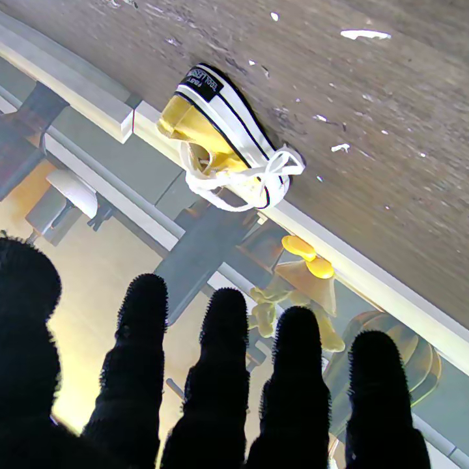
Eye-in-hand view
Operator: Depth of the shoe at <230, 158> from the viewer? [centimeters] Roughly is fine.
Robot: Approximately 35 cm
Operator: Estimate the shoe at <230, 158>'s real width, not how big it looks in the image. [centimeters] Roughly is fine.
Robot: Approximately 9 cm
